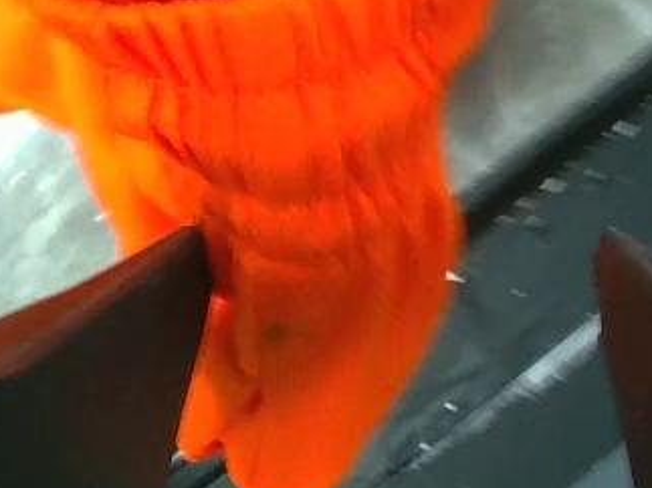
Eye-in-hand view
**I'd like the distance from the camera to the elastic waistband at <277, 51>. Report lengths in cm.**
10.9 cm

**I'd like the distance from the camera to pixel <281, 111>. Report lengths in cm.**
11.5 cm

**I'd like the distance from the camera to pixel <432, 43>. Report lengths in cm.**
12.0 cm

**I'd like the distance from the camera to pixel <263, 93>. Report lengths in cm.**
11.4 cm

